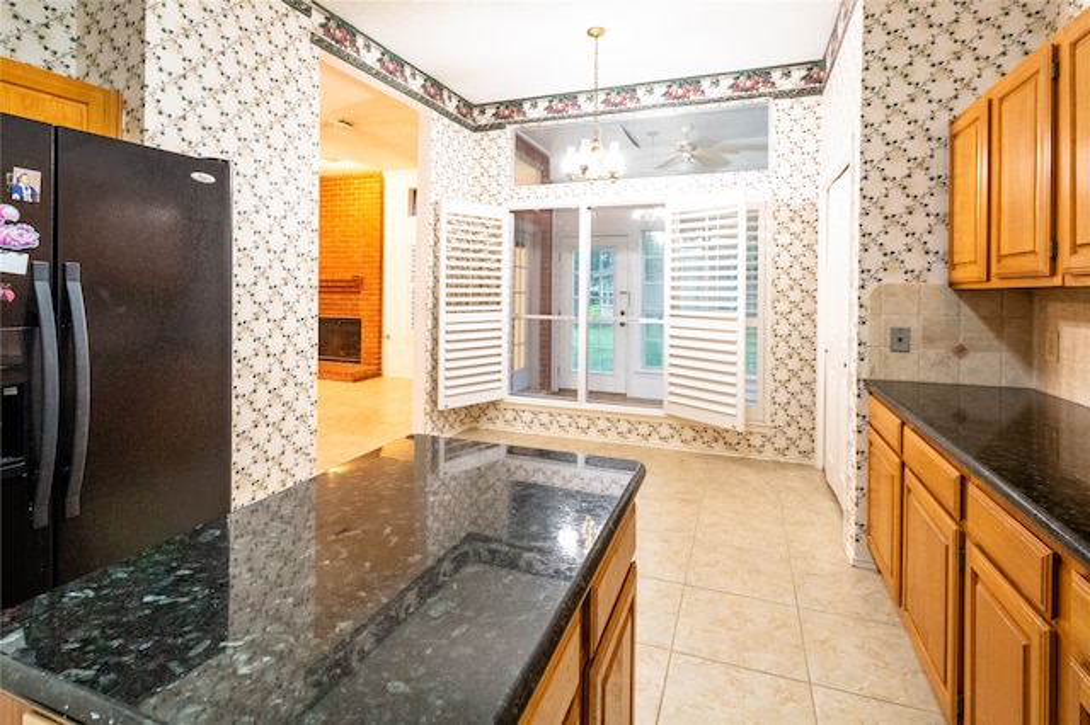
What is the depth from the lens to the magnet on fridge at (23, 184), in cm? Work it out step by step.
Edge pixels: (23, 167), (23, 202)
Physical size parallel to the image plane ≈ 10.3 cm
Size in the image = 202 - 167 = 35 px
Focal length ≈ 570 px
Depth = focal length × physical size / size in the image = 570 × 10.3 / 35 = 167.7 cm
